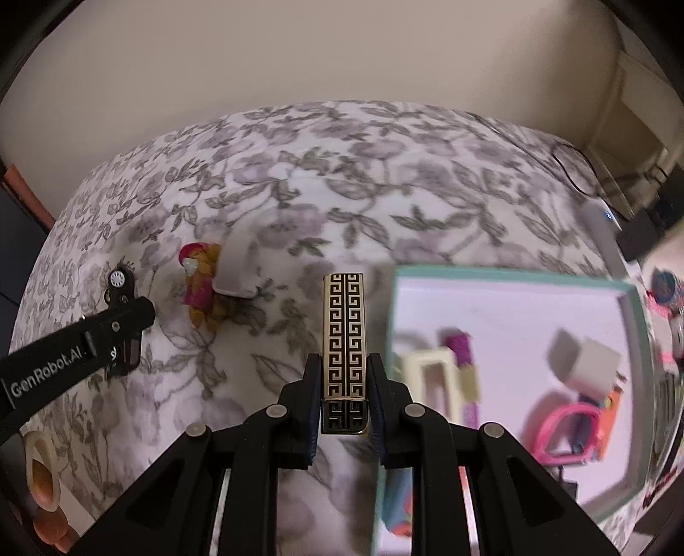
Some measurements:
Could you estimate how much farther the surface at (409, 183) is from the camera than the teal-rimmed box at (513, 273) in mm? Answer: approx. 82 millimeters
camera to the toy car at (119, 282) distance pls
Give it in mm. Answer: approx. 112 millimeters
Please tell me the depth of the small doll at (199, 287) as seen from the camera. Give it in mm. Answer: approx. 187 millimeters
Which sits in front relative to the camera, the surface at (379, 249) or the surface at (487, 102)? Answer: the surface at (379, 249)
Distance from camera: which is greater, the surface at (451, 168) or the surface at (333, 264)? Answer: the surface at (451, 168)
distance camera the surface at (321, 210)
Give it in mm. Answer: approx. 245 millimeters
